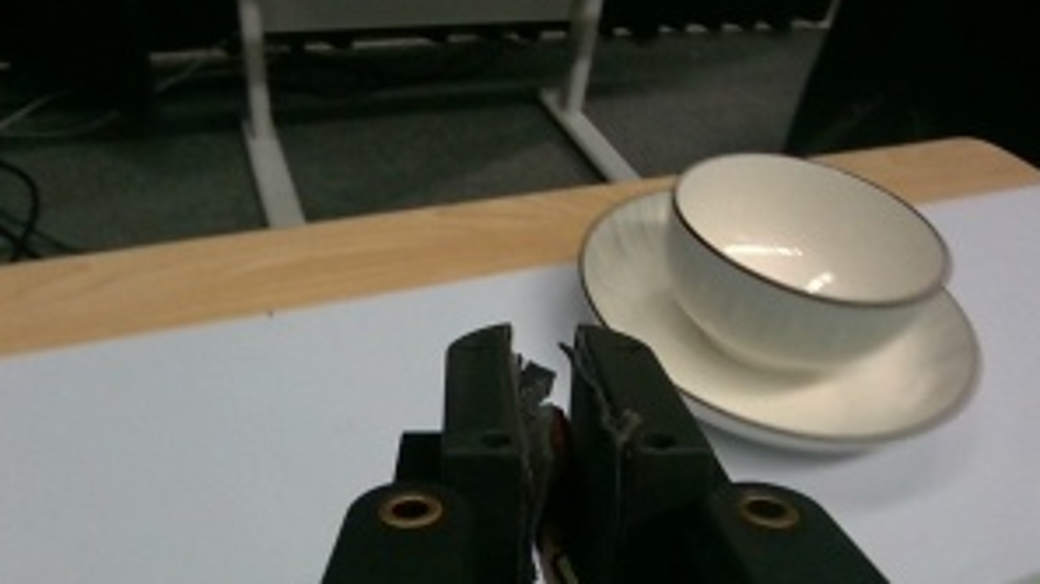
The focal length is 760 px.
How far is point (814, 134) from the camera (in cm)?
158.3
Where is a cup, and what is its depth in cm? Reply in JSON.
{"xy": [810, 260], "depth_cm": 36.0}
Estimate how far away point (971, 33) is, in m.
1.207
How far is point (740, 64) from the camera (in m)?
2.377
